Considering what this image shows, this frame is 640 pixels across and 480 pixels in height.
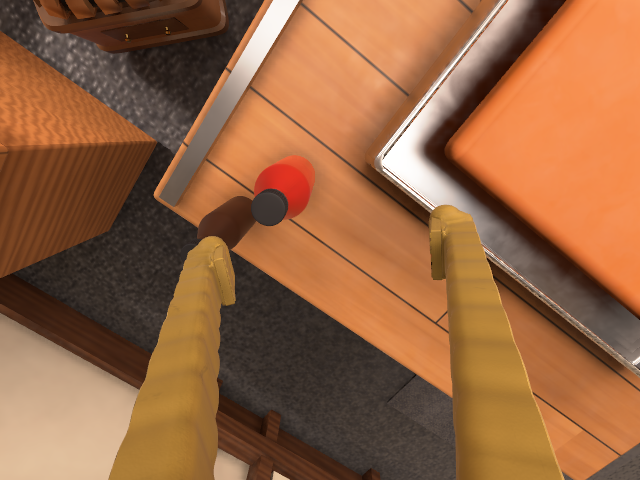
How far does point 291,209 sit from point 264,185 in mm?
40

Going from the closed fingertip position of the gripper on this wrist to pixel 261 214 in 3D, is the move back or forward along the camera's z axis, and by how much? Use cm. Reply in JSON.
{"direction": "forward", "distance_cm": 7.6}

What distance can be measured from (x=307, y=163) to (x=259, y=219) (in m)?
0.218

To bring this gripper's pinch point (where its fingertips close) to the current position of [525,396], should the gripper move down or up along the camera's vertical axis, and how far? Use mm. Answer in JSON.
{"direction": "down", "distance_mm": 31}

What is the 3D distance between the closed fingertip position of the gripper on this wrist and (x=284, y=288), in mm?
1425

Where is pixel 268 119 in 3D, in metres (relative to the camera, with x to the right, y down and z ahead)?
(-0.085, -0.198, 0.528)

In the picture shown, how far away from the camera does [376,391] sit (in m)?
1.812

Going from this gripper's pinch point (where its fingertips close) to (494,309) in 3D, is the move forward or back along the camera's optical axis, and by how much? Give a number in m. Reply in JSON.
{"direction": "back", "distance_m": 0.126}

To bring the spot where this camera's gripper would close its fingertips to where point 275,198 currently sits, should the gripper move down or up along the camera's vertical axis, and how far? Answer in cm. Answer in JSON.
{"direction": "up", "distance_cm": 4.5}

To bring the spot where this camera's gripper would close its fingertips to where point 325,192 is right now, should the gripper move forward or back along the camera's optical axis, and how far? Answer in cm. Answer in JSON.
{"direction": "forward", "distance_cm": 32.9}

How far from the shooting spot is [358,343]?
1.716 metres

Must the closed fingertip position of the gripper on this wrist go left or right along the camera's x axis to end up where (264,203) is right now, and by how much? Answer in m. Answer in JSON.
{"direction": "left", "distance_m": 0.059}

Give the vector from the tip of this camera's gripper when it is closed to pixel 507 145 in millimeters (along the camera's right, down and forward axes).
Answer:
(248, -133, 202)

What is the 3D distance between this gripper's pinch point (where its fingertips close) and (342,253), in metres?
0.366

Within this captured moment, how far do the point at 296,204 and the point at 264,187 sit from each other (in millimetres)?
41

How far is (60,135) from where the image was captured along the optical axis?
0.911m

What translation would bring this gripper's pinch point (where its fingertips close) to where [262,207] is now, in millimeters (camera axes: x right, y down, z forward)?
(-61, -36, 74)

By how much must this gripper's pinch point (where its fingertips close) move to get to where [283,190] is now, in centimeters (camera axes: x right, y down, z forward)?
(-4.5, -5.8, 11.2)

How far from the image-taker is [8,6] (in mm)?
1270

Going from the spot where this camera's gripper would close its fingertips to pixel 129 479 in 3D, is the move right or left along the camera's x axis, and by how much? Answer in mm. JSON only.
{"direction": "left", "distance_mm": 47}
